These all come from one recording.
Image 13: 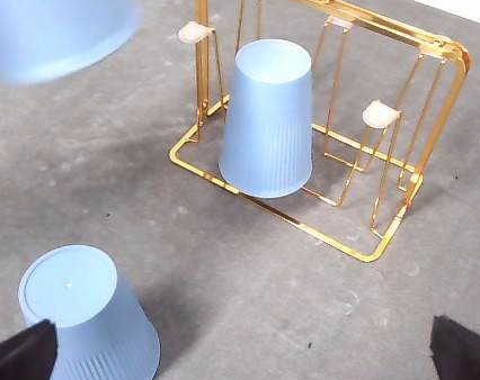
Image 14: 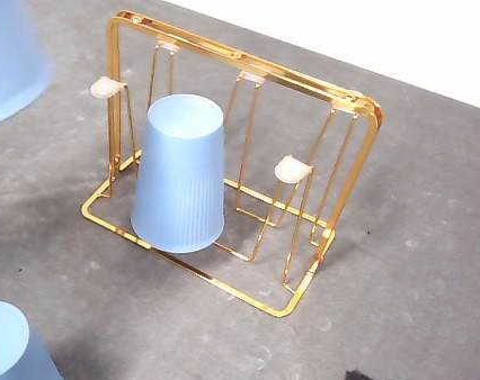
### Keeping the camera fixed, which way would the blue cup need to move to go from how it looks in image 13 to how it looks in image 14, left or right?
left

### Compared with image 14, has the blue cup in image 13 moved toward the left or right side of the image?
right

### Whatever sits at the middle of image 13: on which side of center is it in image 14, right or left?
left

